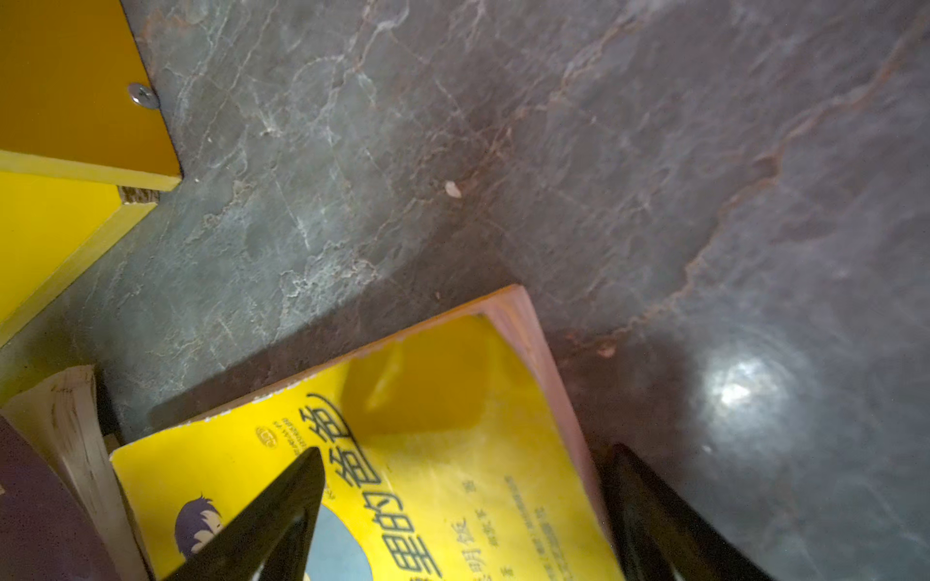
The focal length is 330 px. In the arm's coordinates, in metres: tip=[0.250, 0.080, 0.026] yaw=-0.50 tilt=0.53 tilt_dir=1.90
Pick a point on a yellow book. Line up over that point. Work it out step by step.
Yellow book: at (453, 497)
Where the gripper would land: (456, 468)
Gap right in the picture ≈ 0.000 m
Gap up in the picture ≈ -0.008 m
Picture right, in the arm's axes = (cos(yaw), sin(yaw)) = (cos(-0.50), sin(-0.50)) = (0.878, -0.479)
Picture up, in the arm's axes = (-sin(yaw), cos(yaw)) = (0.479, 0.878)
Move = gap right × picture right + gap up × picture up = 0.000 × (0.878, -0.479) + (-0.008) × (0.479, 0.878) = (-0.004, -0.007) m
New position = tip + move = (0.250, 0.080) + (-0.004, -0.007) = (0.246, 0.073) m
Length of the move = √((-0.004)² + (-0.007)²) = 0.008 m
Lined up before moving (within 0.02 m)? 0.008 < 0.02, so yes
